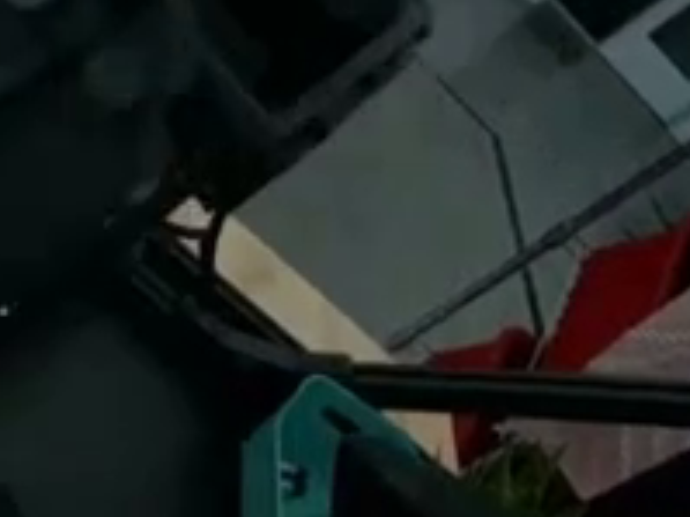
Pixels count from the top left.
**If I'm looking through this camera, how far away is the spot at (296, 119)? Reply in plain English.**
The z-distance from the camera to the spot at (296, 119) is 0.278 metres.

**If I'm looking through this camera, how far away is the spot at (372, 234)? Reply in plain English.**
The z-distance from the camera to the spot at (372, 234) is 3.178 metres.

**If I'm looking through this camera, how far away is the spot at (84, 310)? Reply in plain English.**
The z-distance from the camera to the spot at (84, 310) is 0.607 metres.

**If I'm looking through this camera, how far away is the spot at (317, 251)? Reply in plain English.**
The z-distance from the camera to the spot at (317, 251) is 2.849 metres.

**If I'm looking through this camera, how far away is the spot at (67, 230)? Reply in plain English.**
The z-distance from the camera to the spot at (67, 230) is 0.219 metres.

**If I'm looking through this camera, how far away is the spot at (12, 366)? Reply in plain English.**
The z-distance from the camera to the spot at (12, 366) is 0.531 metres.

